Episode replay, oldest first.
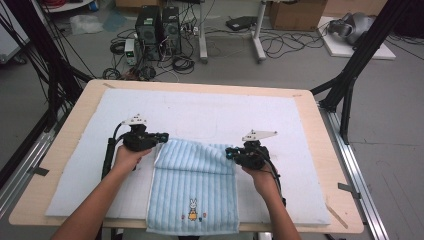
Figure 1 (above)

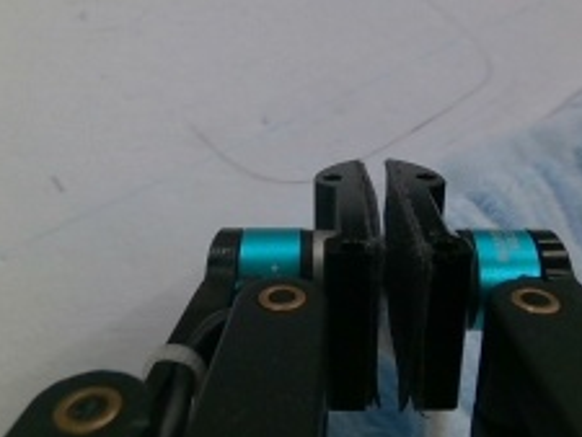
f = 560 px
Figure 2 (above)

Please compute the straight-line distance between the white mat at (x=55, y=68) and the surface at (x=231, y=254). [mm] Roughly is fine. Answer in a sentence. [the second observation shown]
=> Taking depth into account, the white mat at (x=55, y=68) and the surface at (x=231, y=254) are 116 mm apart.
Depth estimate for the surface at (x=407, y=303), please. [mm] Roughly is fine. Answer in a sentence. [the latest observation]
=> The camera is separated from the surface at (x=407, y=303) by 83 mm.
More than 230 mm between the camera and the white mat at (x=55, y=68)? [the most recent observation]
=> no
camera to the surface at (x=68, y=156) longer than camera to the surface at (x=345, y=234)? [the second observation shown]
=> yes
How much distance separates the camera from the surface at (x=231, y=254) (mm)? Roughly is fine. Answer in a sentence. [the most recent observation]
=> Judging by eye, the surface at (x=231, y=254) is 83 mm from the camera.
